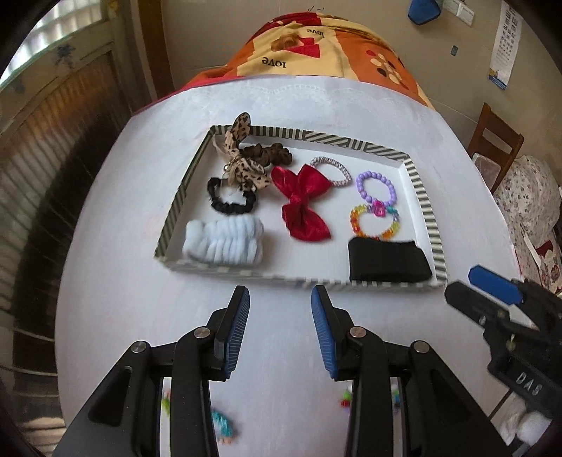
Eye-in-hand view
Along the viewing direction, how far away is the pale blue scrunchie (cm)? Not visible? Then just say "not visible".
around 20.7 centimeters
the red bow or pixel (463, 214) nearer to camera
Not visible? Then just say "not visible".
the red bow
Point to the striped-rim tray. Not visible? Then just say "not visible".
(427, 207)
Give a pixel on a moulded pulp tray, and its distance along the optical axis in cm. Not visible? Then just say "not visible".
not visible
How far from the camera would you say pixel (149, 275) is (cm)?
around 21.6 centimeters
